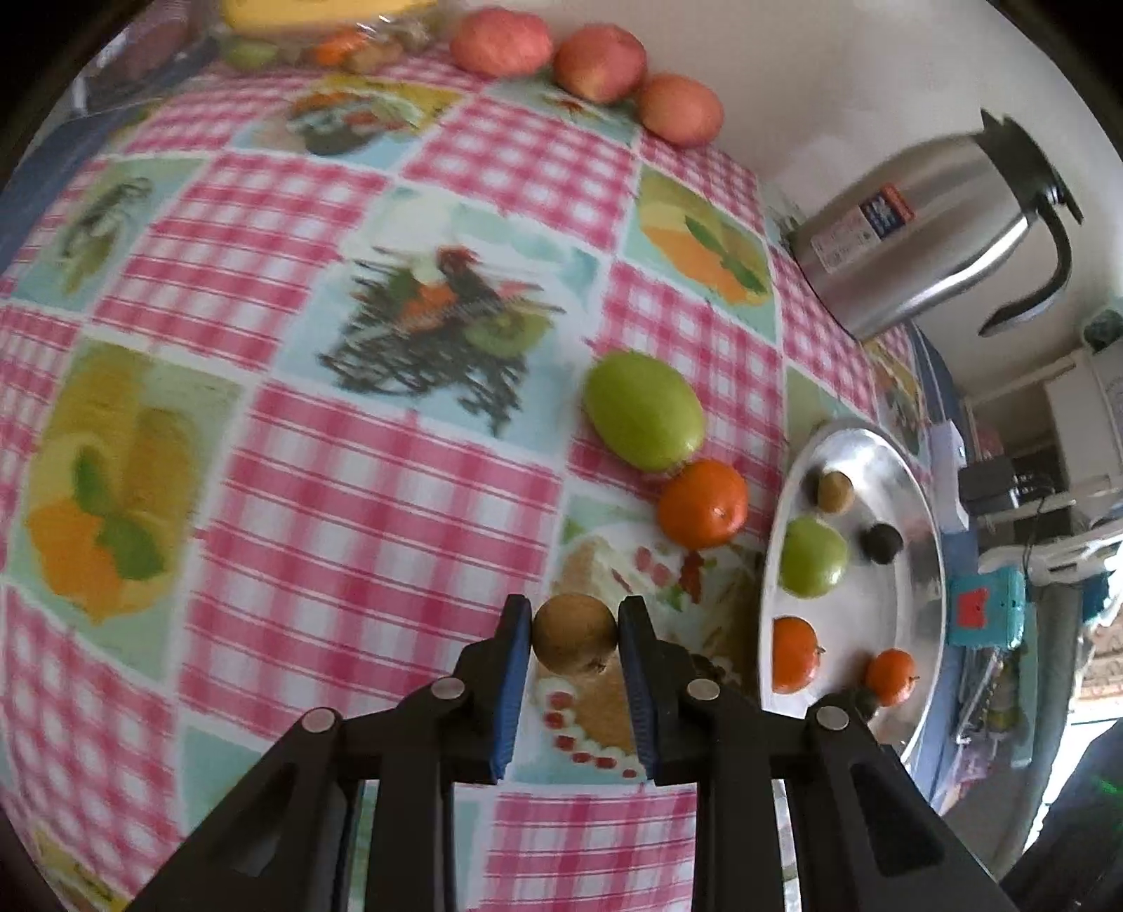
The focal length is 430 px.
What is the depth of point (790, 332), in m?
0.25
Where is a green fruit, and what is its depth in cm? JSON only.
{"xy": [641, 407], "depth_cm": 14.8}
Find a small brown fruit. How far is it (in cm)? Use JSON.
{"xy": [575, 628], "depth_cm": 11.2}
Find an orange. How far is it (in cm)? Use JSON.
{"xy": [703, 504], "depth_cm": 15.5}
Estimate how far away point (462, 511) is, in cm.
14.9
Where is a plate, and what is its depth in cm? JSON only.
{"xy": [879, 609], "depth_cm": 24.1}
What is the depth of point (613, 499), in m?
0.17
